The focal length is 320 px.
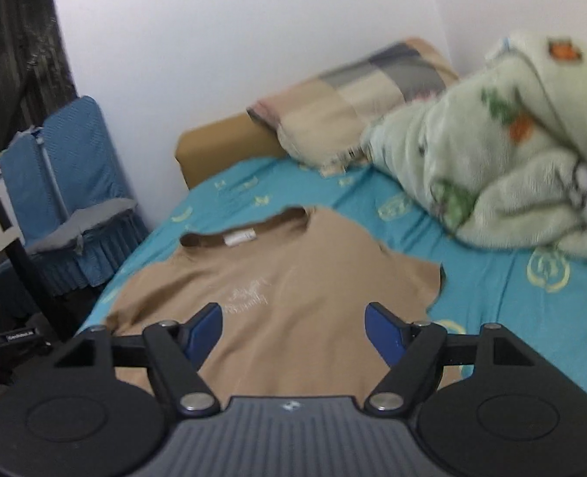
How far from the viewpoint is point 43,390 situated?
49 mm

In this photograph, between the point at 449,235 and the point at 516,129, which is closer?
the point at 516,129

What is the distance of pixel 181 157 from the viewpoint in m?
1.115

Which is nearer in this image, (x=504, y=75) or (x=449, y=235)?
(x=504, y=75)

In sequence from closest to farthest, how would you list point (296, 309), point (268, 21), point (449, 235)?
point (296, 309), point (449, 235), point (268, 21)

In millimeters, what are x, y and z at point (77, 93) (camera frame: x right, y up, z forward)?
(-985, 653, 1118)

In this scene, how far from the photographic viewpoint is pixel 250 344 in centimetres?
32.5

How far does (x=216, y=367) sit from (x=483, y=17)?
1137mm

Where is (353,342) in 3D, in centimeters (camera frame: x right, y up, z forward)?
(6.0, -10.4, 30.9)

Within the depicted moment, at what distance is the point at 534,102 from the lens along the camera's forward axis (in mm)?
284

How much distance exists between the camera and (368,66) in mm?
933

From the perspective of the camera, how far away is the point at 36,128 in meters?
1.207

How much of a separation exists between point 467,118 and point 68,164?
152.1 centimetres

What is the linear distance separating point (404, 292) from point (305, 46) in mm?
1031

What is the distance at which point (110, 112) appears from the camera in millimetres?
1166

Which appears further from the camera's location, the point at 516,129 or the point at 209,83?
the point at 209,83

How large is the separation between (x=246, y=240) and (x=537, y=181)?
0.473 meters

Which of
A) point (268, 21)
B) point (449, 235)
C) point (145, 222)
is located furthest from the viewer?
point (145, 222)

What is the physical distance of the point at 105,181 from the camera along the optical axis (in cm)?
124.0

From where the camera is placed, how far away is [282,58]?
1.067 metres

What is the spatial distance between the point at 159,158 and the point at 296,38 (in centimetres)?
74.2

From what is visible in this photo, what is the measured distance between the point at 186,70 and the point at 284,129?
0.547m

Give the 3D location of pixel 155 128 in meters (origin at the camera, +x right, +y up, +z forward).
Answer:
(-0.569, 0.452, 1.197)
